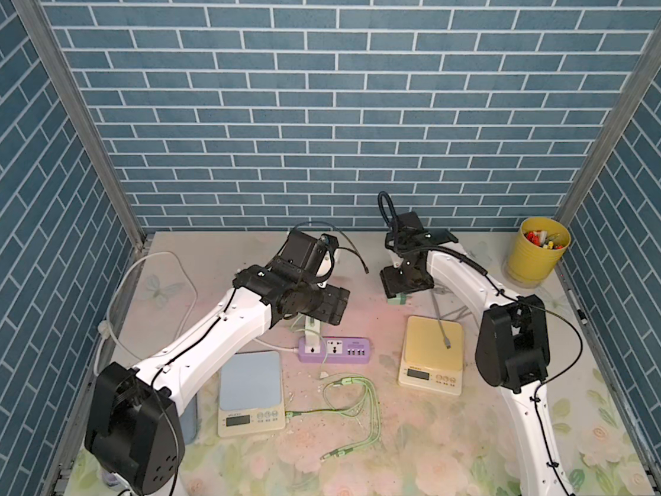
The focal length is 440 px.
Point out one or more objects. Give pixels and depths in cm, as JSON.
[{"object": "purple power strip", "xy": [333, 349], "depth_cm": 97.3}, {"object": "blue electronic scale", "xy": [249, 403], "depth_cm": 89.5}, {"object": "green charging cable", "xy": [367, 389], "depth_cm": 93.2}, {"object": "yellow pen cup", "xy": [539, 245], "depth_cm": 101.2}, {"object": "yellow electronic scale", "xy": [429, 365], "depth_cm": 96.2}, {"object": "white power strip cable", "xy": [103, 324], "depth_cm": 105.9}]
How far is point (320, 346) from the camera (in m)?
0.97
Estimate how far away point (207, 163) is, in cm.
108.7
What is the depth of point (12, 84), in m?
0.78
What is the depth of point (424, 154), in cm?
106.6
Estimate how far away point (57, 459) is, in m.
0.89
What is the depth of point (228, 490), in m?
0.81
